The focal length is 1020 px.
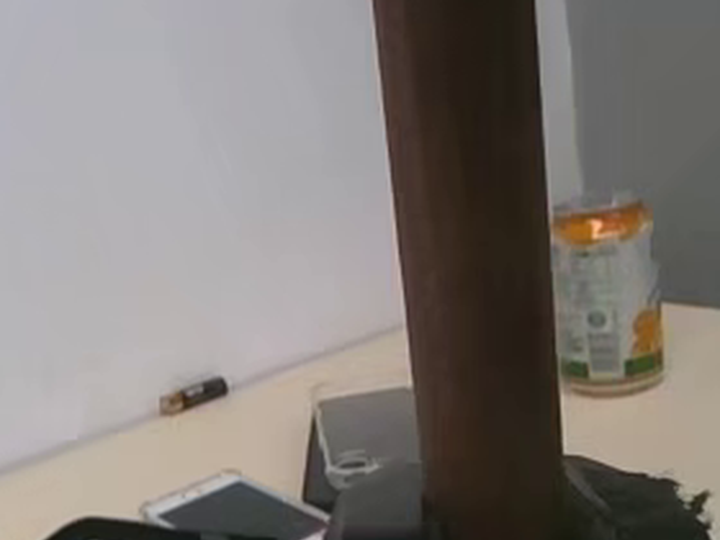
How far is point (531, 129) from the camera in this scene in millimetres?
80

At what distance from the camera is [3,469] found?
26.13 inches

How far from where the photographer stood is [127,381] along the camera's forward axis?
2.335 ft

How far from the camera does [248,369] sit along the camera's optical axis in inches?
30.16

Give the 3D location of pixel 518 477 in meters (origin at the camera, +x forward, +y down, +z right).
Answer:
(0.080, 0.017, 0.013)

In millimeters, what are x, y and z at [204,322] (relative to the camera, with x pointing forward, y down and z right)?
(743, 40, -112)

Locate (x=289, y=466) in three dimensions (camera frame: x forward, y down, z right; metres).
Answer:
(0.588, 0.116, -0.041)

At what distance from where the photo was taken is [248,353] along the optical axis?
0.765m

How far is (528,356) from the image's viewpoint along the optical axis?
0.080 meters

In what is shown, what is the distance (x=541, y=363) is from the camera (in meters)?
0.081

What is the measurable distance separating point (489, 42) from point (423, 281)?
1.9cm

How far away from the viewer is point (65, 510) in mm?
580

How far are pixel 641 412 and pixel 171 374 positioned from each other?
339mm

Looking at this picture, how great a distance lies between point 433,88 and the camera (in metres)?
0.079
